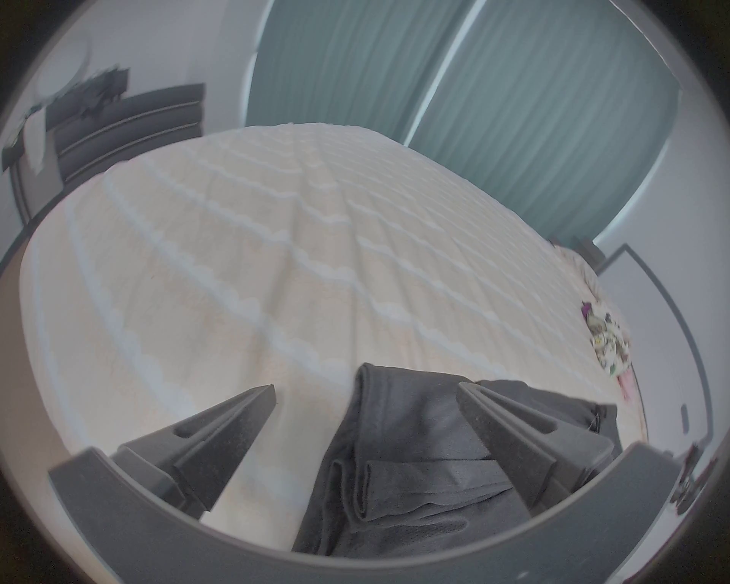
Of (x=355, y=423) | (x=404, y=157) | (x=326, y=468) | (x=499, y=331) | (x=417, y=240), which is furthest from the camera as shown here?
(x=404, y=157)

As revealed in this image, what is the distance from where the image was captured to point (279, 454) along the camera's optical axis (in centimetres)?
8.5

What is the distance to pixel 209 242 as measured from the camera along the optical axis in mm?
148

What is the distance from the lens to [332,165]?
356 mm

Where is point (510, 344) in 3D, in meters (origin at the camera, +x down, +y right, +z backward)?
(0.066, 0.187, -0.213)

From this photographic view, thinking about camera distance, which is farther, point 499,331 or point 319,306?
point 499,331

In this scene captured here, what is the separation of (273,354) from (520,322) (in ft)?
1.083

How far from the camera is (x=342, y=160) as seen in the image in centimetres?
40.4

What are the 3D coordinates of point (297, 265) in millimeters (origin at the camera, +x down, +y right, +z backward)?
(-24, -60, -170)

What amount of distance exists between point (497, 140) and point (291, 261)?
1.623 m

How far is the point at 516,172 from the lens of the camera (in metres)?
1.062

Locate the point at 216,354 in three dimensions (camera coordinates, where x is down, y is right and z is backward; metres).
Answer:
(0.039, -0.093, -0.103)

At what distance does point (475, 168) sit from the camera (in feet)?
3.845

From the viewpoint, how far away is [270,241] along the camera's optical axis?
17.4cm

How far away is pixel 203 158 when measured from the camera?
0.756ft

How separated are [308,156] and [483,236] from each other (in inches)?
16.87

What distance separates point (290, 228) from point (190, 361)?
15.3 cm

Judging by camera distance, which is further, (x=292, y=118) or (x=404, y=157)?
(x=292, y=118)

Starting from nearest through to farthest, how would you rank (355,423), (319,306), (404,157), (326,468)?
(326,468) → (355,423) → (319,306) → (404,157)

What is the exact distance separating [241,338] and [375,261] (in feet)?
0.485

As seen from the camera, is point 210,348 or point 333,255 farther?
point 333,255

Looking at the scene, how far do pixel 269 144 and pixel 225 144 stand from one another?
0.096 metres

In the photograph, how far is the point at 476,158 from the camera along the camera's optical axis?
1.120m
